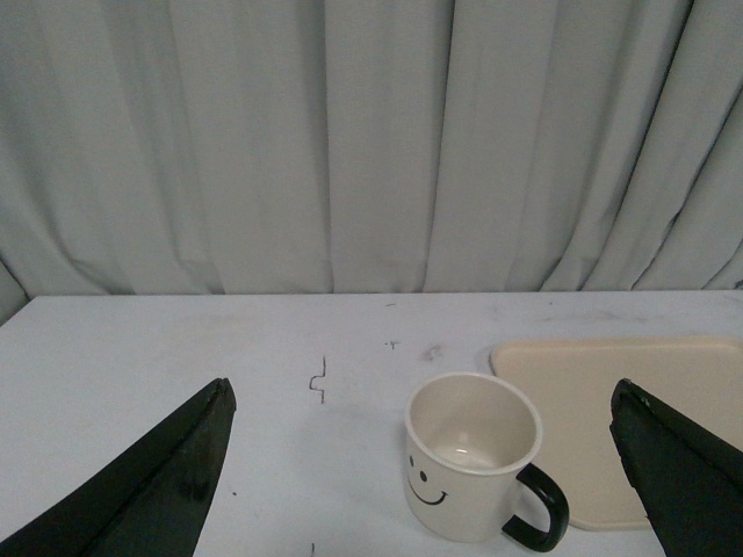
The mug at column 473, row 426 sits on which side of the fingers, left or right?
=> Right
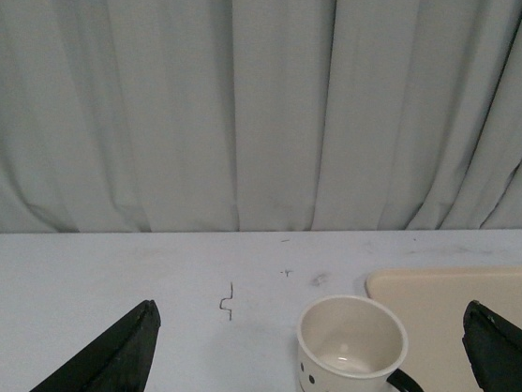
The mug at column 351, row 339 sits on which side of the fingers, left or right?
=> Right
